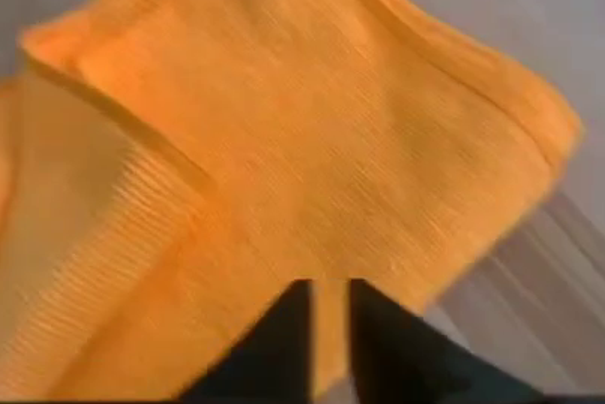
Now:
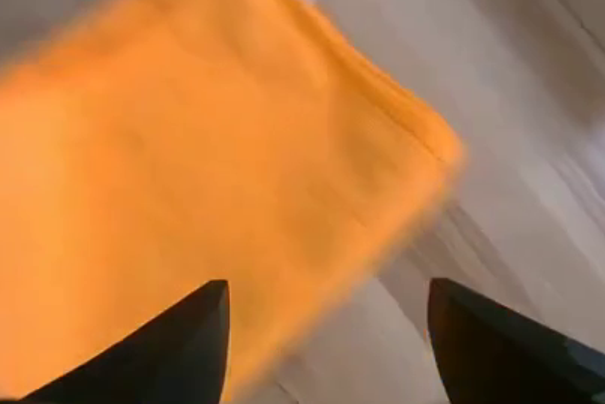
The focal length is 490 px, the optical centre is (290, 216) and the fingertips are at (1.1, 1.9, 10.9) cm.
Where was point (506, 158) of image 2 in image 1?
out of view
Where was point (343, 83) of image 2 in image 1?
[399, 49]
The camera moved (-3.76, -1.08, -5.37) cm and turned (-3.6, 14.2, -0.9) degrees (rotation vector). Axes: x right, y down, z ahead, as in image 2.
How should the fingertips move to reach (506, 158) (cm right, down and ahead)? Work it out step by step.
Match in image 1: out of view, so can't triangulate
Estimated depth: about 22.8 cm
Right of the camera = (x - centre x) * depth / focal length = (506 - 290) * 22.8 / 490 = 10.1 cm
Down from the camera = (y - centre y) * depth / focal length = (158 - 216) * 22.8 / 490 = -2.7 cm
From the fingertips = (right, down, depth) - fingertips = (10.1, -2.7, 22.8) - (1.1, 1.9, 10.9) = (9.0, -4.6, 11.9) cm
If I closed now, would that point be between the fingertips? no
